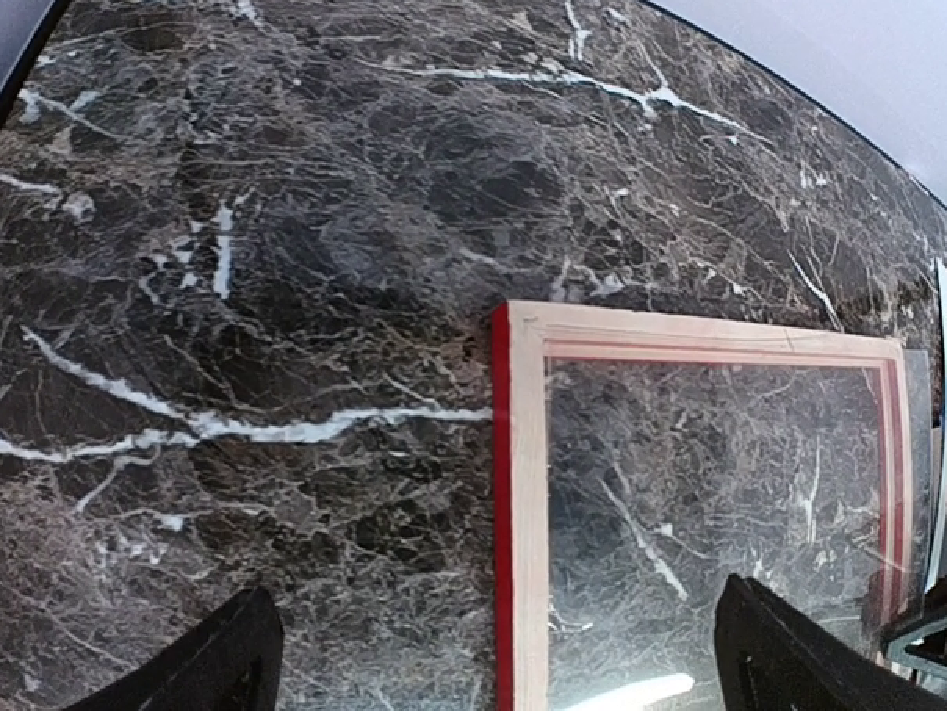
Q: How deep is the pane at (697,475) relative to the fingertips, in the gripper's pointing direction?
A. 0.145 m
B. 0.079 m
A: A
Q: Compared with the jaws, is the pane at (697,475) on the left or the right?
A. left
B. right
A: B
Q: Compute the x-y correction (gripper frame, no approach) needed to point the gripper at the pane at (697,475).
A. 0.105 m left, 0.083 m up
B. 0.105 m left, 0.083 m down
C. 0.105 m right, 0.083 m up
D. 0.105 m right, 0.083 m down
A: D
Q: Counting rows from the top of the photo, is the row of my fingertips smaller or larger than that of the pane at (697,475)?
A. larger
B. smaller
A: A
